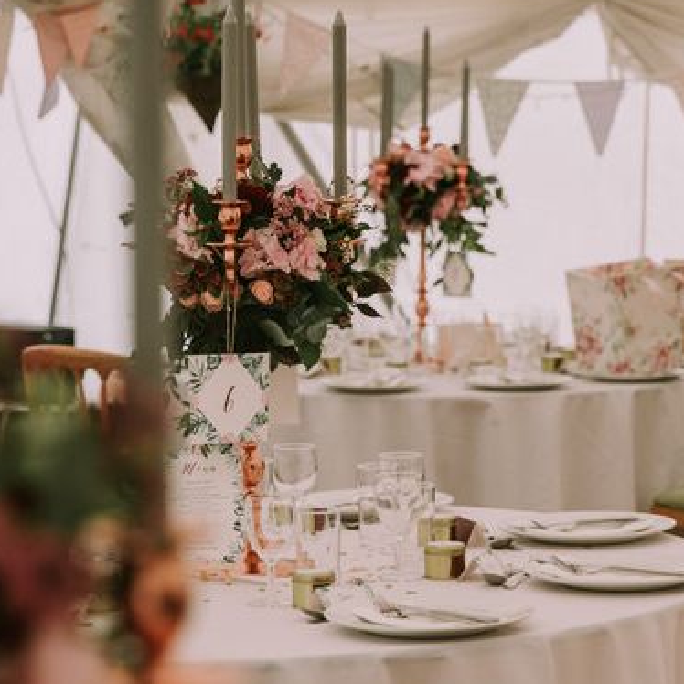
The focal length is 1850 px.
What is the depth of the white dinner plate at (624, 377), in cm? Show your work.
Edges: (571, 375), (679, 375)
Actual span ≈ 32.8 cm
Span in pixels = 679 - 571 = 108 px
Distance from the camera = focal length · actual span / span in pixels = 1850 · 32.8 / 108 = 561.9 cm
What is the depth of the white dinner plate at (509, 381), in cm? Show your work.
Edges: (465, 383), (565, 383)
Actual span ≈ 29.1 cm
Span in pixels = 565 - 465 = 100 px
Distance from the camera = focal length · actual span / span in pixels = 1850 · 29.1 / 100 = 538.4 cm
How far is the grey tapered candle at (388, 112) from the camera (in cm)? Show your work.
Edges: (388, 57), (386, 152)
Actual span ≈ 25.0 cm
Span in pixels = √((388 - 386)² + (152 - 57)²) = 95 px
Distance from the camera = focal length · actual span / span in pixels = 1850 · 25.0 / 95 = 486.8 cm
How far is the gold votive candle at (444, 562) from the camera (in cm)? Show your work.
Edges: (423, 560), (465, 560)
Actual span ≈ 6.0 cm
Span in pixels = 465 - 423 = 42 px
Distance from the camera = focal length · actual span / span in pixels = 1850 · 6.0 / 42 = 264.3 cm
